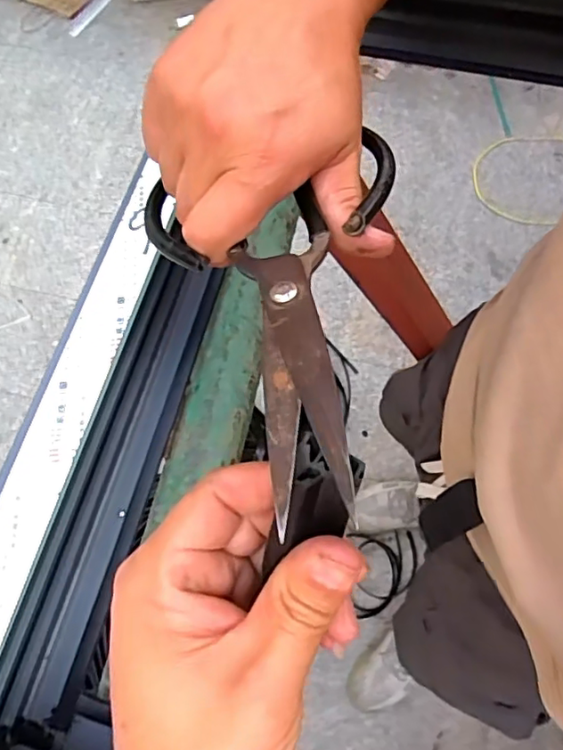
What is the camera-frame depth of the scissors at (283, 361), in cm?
24.7
